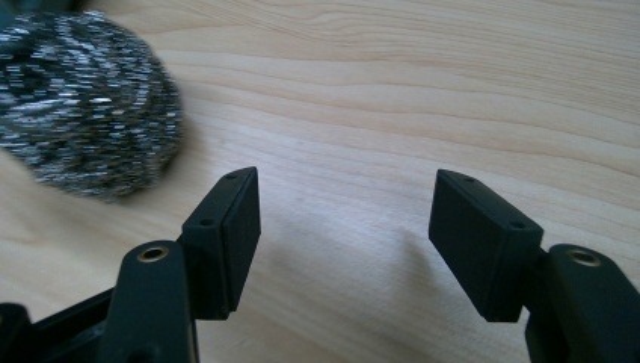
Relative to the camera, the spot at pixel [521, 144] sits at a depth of 5 in.
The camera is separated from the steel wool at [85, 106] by 4 in.
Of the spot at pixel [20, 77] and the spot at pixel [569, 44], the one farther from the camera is the spot at pixel [569, 44].
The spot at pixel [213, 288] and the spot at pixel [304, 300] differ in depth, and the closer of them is the spot at pixel [213, 288].
